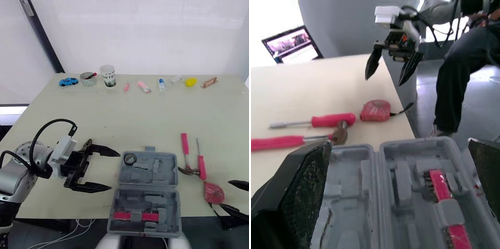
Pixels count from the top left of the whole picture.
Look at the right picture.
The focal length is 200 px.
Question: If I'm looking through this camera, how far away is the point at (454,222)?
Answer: 21.1 centimeters

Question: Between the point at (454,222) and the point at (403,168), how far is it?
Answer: 9.1 centimeters

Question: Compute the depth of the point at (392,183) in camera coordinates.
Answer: 26.4 centimeters

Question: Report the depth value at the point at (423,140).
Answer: 31.6 centimeters

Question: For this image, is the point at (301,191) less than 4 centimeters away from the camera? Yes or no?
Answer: No

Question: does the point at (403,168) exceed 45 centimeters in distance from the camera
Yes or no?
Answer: No

